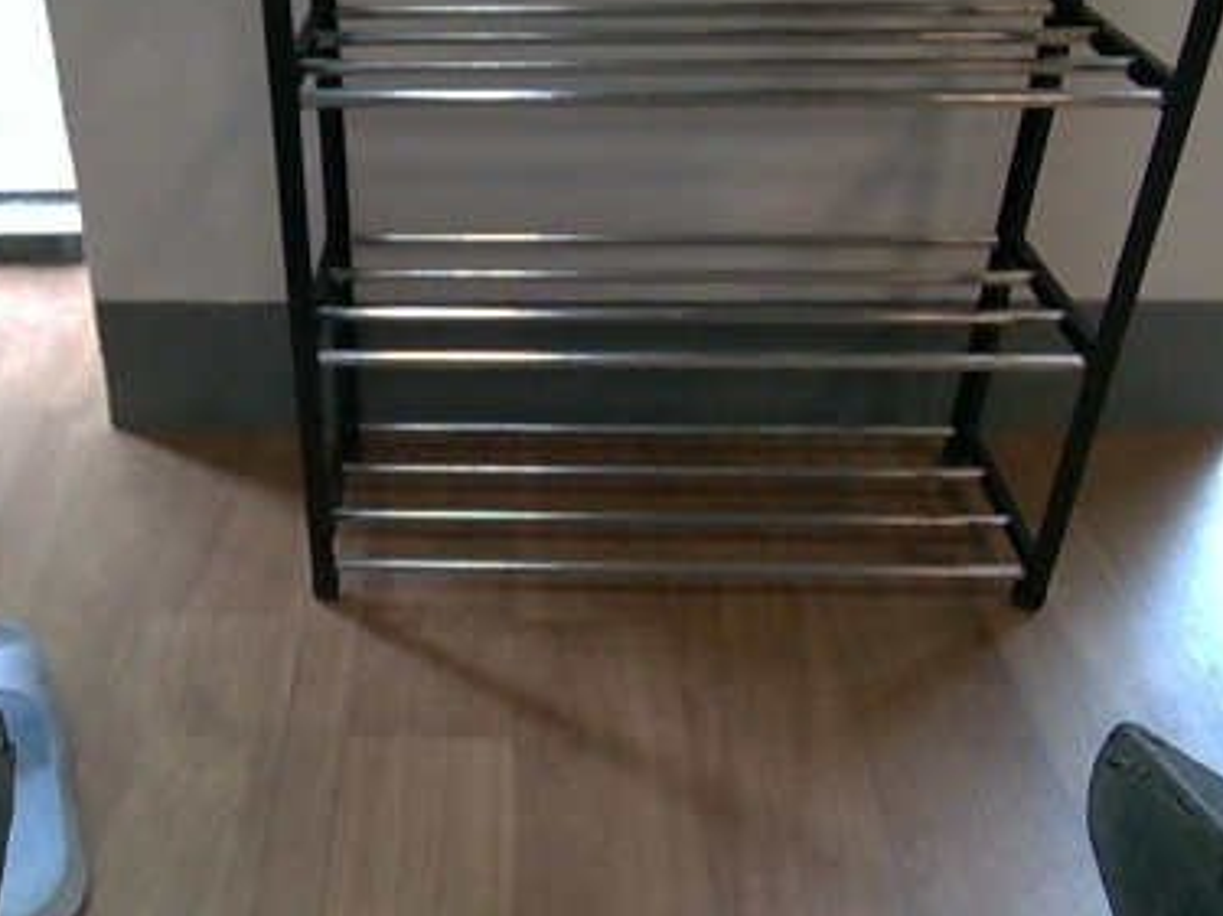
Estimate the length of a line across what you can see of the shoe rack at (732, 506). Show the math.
Physical size ≈ 47.5 cm
Edges: (275, 138), (1185, 138)
Size in the image = 1185 − 275 = 910 px
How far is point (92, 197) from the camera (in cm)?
97.3
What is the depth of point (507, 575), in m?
0.896
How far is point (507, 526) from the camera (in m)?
0.944
